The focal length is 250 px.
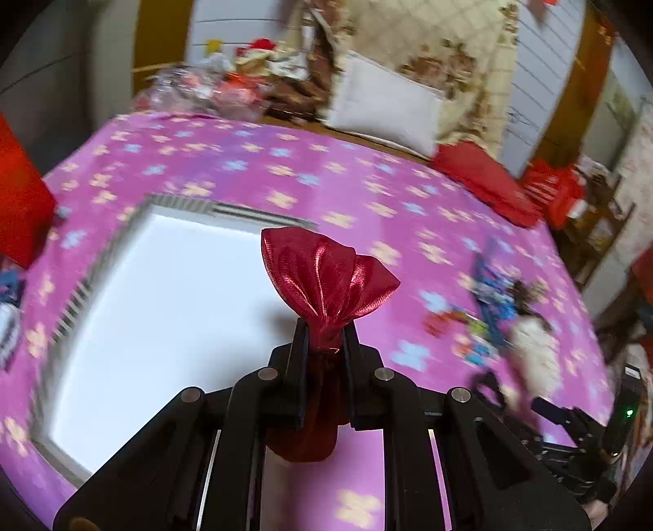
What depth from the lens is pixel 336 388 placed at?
3.73 inches

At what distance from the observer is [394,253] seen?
13.59 inches

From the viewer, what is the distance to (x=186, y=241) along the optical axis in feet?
0.886

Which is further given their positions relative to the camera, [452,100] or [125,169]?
[452,100]

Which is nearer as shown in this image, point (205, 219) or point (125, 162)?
point (205, 219)

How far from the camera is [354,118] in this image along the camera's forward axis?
2.406ft

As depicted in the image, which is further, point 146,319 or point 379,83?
point 379,83

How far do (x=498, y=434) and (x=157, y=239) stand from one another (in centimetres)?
34.0

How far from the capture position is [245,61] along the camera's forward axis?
659 mm

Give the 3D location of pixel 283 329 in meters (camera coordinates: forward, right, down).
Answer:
(0.232, -0.038, 0.059)

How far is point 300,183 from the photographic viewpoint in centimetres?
40.9

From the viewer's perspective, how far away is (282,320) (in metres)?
0.238

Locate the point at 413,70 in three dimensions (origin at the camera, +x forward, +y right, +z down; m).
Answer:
(0.730, 0.359, -0.785)

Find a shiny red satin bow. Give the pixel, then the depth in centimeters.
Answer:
(326,278), 11.8 centimeters

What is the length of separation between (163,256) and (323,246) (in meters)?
0.220

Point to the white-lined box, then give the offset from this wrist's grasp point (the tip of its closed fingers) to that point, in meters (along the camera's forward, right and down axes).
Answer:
(163, 294), offset (0.090, -0.164, -0.007)

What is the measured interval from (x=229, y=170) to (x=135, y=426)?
0.398 metres

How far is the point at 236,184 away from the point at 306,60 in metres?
0.649

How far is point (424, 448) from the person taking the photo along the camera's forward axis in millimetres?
44
